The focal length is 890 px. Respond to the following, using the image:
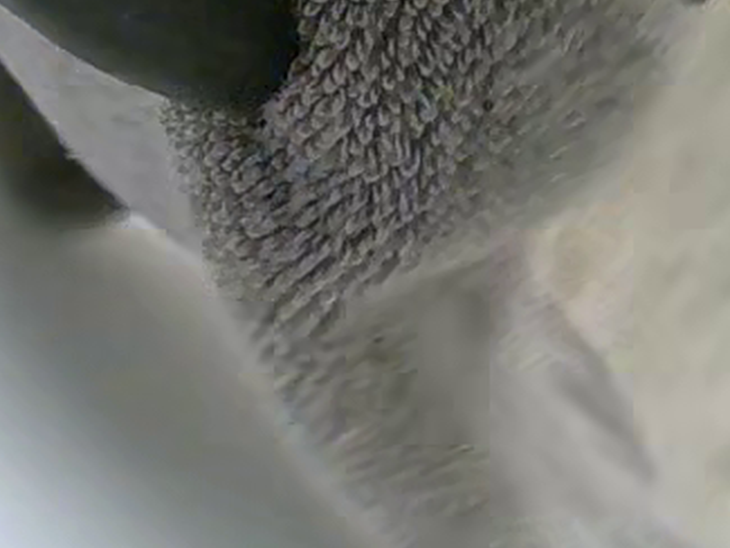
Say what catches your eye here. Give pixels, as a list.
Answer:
- towel (414, 59)

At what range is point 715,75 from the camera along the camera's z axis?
2.110ft

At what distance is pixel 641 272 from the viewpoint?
673 mm

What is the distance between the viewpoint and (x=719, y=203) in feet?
2.10

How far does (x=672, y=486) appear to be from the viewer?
660 millimetres

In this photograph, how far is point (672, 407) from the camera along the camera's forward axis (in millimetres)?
660
